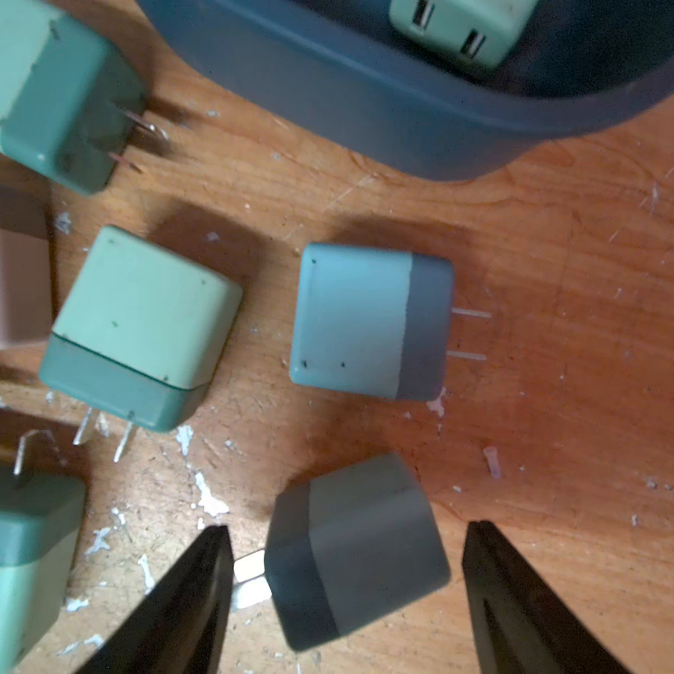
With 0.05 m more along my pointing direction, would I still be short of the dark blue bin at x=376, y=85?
No.

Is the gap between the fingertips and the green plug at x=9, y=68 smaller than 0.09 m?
No.

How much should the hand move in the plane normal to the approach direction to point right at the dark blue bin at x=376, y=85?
You'd go 0.005 m to the right and 0.094 m up.

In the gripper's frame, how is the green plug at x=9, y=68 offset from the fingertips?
In the gripper's frame, the offset from the fingertips to the green plug at x=9, y=68 is 0.093 m to the left, 0.101 m up and 0.057 m forward.

